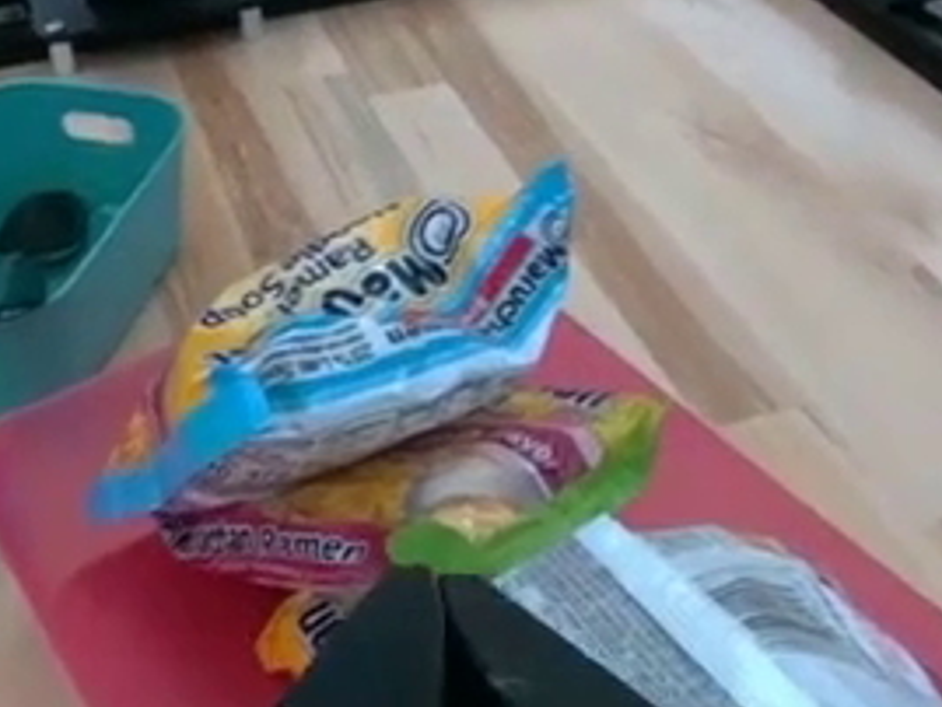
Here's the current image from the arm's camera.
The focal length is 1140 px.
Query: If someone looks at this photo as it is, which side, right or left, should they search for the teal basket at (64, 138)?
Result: left
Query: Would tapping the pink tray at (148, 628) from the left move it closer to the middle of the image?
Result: yes
